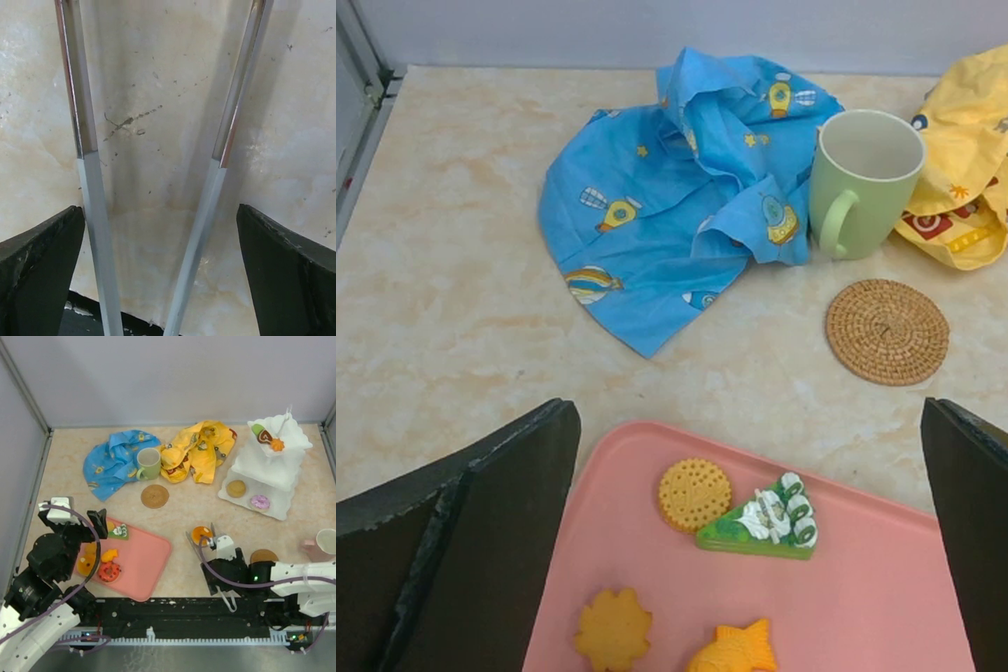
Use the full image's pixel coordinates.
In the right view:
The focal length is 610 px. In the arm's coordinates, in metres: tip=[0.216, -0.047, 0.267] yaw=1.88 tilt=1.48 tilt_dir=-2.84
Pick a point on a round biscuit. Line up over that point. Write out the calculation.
Round biscuit: pixel (694, 492)
Where the gripper would land: (718, 612)
Offset right in the picture: about -0.017 m
Offset up in the picture: about 0.068 m
Picture right, in the arm's axes = (cos(yaw), sin(yaw)) = (cos(1.88), sin(1.88)) = (-0.304, 0.953)
Picture up, in the arm's axes = (-sin(yaw), cos(yaw)) = (-0.953, -0.304)
Move = offset right * picture right + offset up * picture up = -0.017 * (-0.304, 0.953) + 0.068 * (-0.953, -0.304) = (-0.060, -0.037) m
Target = tip + move = (0.216, -0.047) + (-0.060, -0.037) = (0.156, -0.084) m
Distance to move = sqrt((-0.060)^2 + (-0.037)^2) = 0.070 m
Already lined up (within 0.02 m)? 0.070 >= 0.02, so no
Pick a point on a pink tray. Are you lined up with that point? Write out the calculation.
Pink tray: pixel (874, 590)
Where the gripper would land: (718, 612)
Offset right in the picture: about 0.096 m
Offset up in the picture: about 0.014 m
Picture right, in the arm's axes = (cos(yaw), sin(yaw)) = (cos(1.88), sin(1.88)) = (-0.304, 0.953)
Picture up, in the arm's axes = (-sin(yaw), cos(yaw)) = (-0.953, -0.304)
Move = offset right * picture right + offset up * picture up = 0.096 * (-0.304, 0.953) + 0.014 * (-0.953, -0.304) = (-0.043, 0.087) m
Target = tip + move = (0.216, -0.047) + (-0.043, 0.087) = (0.173, 0.040) m
Distance to move = sqrt((-0.043)^2 + 0.087^2) = 0.097 m
Lined up (within 0.02 m)? 0.097 >= 0.02, so no
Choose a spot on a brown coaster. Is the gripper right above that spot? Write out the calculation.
Brown coaster: pixel (886, 332)
Where the gripper would land: (718, 612)
Offset right in the picture: about 0.127 m
Offset up in the picture: about 0.205 m
Picture right, in the arm's axes = (cos(yaw), sin(yaw)) = (cos(1.88), sin(1.88)) = (-0.304, 0.953)
Picture up, in the arm's axes = (-sin(yaw), cos(yaw)) = (-0.953, -0.304)
Move = offset right * picture right + offset up * picture up = 0.127 * (-0.304, 0.953) + 0.205 * (-0.953, -0.304) = (-0.234, 0.059) m
Target = tip + move = (0.216, -0.047) + (-0.234, 0.059) = (-0.018, 0.012) m
Distance to move = sqrt((-0.234)^2 + 0.059^2) = 0.241 m
Lined up (within 0.02 m)? 0.241 >= 0.02, so no
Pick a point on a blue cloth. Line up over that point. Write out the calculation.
Blue cloth: pixel (677, 196)
Where the gripper would land: (718, 612)
Offset right in the picture: about -0.045 m
Offset up in the picture: about 0.328 m
Picture right, in the arm's axes = (cos(yaw), sin(yaw)) = (cos(1.88), sin(1.88)) = (-0.304, 0.953)
Picture up, in the arm's axes = (-sin(yaw), cos(yaw)) = (-0.953, -0.304)
Move = offset right * picture right + offset up * picture up = -0.045 * (-0.304, 0.953) + 0.328 * (-0.953, -0.304) = (-0.299, -0.143) m
Target = tip + move = (0.216, -0.047) + (-0.299, -0.143) = (-0.083, -0.190) m
Distance to move = sqrt((-0.299)^2 + (-0.143)^2) = 0.331 m
Already lined up (within 0.02 m)? 0.331 >= 0.02, so no
